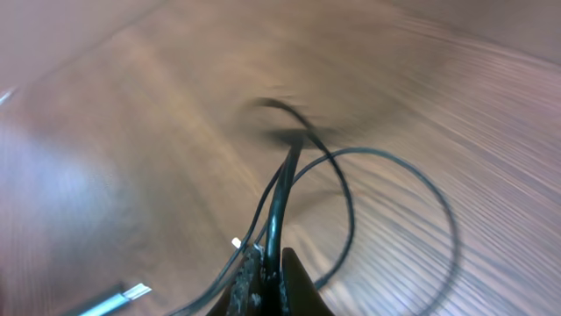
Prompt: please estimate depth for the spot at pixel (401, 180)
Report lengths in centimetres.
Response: Approx. 32.0 centimetres

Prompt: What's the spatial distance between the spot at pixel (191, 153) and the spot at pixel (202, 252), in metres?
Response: Approx. 0.151 metres

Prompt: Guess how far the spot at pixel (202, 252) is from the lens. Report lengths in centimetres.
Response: Approx. 33.1 centimetres

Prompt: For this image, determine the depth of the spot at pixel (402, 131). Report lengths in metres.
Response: Approx. 0.355 metres

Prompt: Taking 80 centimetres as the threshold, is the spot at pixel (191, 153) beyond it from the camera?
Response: No

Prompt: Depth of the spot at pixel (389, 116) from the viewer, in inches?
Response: Approx. 14.6 inches

